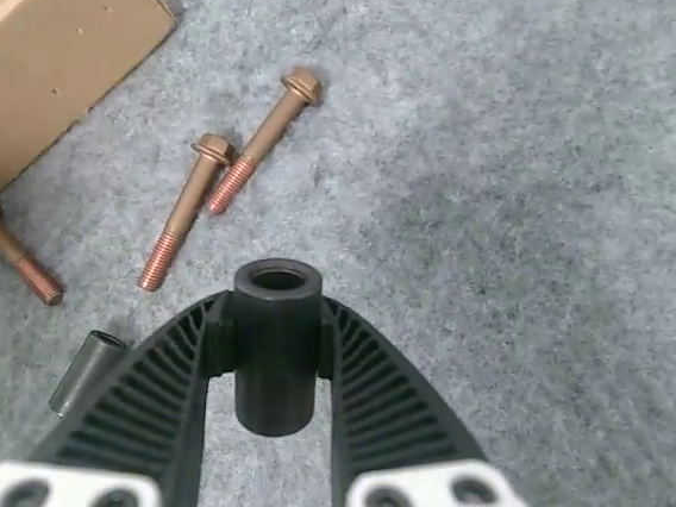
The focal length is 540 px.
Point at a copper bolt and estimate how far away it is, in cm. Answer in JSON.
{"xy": [304, 87], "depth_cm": 23.6}
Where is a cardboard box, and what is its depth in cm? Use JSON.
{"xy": [31, 24], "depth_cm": 23.3}
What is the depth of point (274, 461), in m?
0.207
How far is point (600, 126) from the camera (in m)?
0.208
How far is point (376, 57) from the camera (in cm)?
24.5
